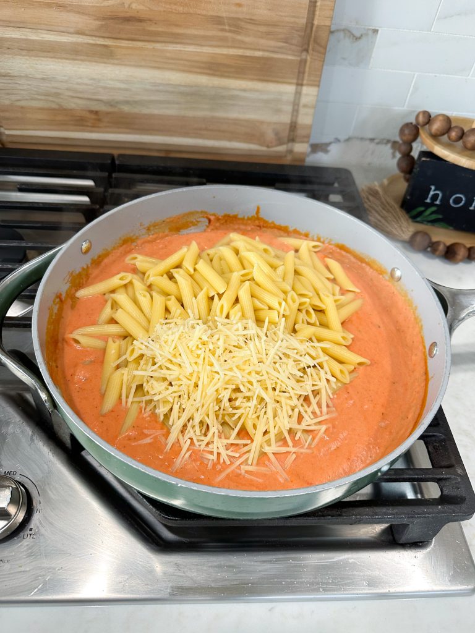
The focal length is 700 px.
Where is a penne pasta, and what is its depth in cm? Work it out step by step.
Pixel: (104, 285)
Endpoints: (76, 295), (131, 276)
Size in the image = √((131 − 76)² + (295 − 276)²) = 58 px
Physical size ≈ 4.8 cm
Distance from the camera = focal length × physical size ÷ size in the image = 700 × 4.8 ÷ 58 = 57.9 cm
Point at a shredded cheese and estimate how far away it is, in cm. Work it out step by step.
Pixel: (233, 389)
Endpoints: (128, 357), (332, 412)
Size in the image = √((332 − 128)² + (412 − 357)²) = 211 px
Physical size ≈ 14.9 cm
Distance from the camera = focal length × physical size ÷ size in the image = 700 × 14.9 ÷ 211 = 49.4 cm
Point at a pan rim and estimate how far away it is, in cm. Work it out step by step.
Pixel: (234, 492)
Endpoints: (34, 334), (440, 400)
Size in the image = √((440 − 34)² + (400 − 334)²) = 411 px
Physical size ≈ 25.1 cm
Distance from the camera = focal length × physical size ÷ size in the image = 700 × 25.1 ÷ 411 = 42.7 cm
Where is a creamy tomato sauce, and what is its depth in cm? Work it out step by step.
Pixel: (355, 402)
Endpoints: (49, 362), (426, 385)
Size in the image = √((426 − 49)² + (385 − 362)²) = 378 px
Physical size ≈ 28.7 cm
Distance from the camera = focal length × physical size ÷ size in the image = 700 × 28.7 ÷ 378 = 53.1 cm
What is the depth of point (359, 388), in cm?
53.3
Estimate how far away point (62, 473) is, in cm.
49.0
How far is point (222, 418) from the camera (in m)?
0.493
